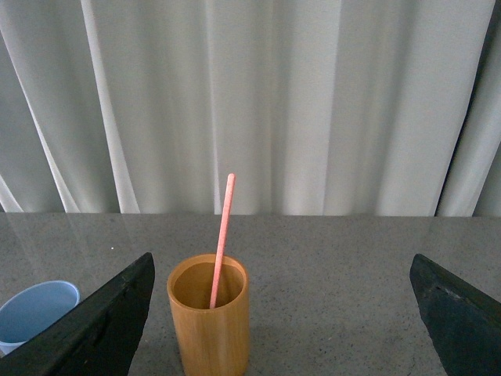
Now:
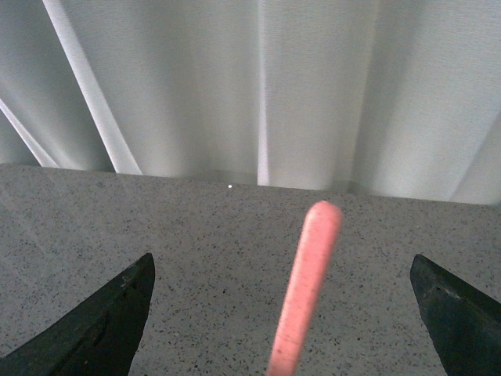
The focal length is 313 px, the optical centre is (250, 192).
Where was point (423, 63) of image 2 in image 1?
[291, 141]
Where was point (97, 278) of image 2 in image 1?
[123, 264]
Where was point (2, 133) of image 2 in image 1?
[40, 190]
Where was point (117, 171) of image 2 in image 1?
[122, 212]
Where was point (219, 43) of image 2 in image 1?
[191, 133]
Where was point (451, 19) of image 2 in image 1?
[297, 124]
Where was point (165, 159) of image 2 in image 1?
[156, 200]
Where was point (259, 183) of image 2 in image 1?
[215, 213]
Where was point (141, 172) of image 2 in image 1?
[139, 211]
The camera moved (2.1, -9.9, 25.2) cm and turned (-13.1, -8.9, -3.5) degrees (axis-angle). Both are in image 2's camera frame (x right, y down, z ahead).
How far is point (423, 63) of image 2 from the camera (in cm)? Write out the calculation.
In image 1: (291, 141)
Lens distortion: small
Without the rotation = (291, 141) rotated by (13.1, 8.9, 3.5) degrees = (352, 64)
Shift in x = 352 - 423 = -71 px
Pixels from centre = 352 - 250 = 102 px
Depth = (focal length × move right - pixels from centre × move ahead) / shift = (313 × 2.1 - 102 × 25.2) / (-71) = (657.3 - 2570.4) / (-71) = -1913.1 / (-71) = 26.9 cm
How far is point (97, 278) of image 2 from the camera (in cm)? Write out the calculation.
In image 1: (123, 264)
Lens distortion: small
Without the rotation = (123, 264) rotated by (13.1, 8.9, 3.5) degrees = (177, 184)
Shift in y = 184 - 278 = -94 px
Pixels from centre = 184 - 192 = -8 px
Depth = (focal length × move down - pixels from centre × move ahead) / shift = (313 × (-9.9) - (-8) × 25.2) / (-94) = (-3098.7 - (-201.6)) / (-94) = -2897.1 / (-94) = 30.8 cm
